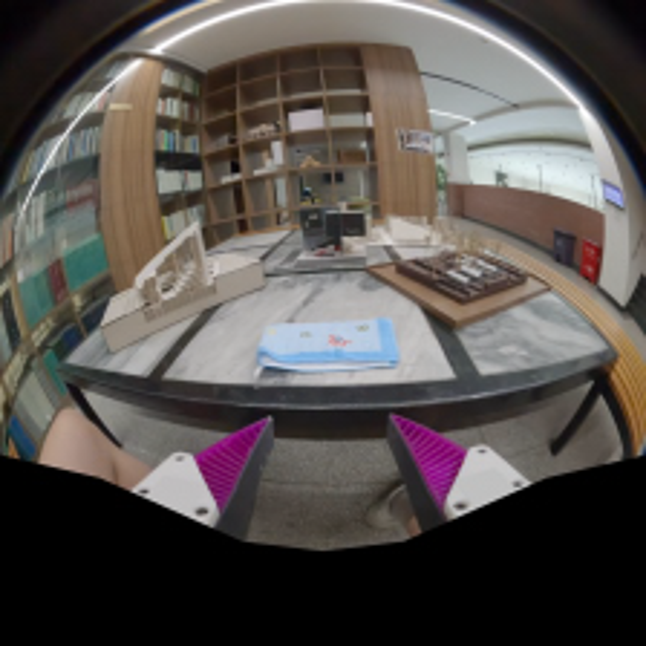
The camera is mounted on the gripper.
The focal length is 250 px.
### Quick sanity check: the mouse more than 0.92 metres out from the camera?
Not in the image

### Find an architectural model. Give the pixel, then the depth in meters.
(x=165, y=281), 0.686 metres

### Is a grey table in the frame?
Yes

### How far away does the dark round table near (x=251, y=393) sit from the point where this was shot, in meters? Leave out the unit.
No dark round table in view

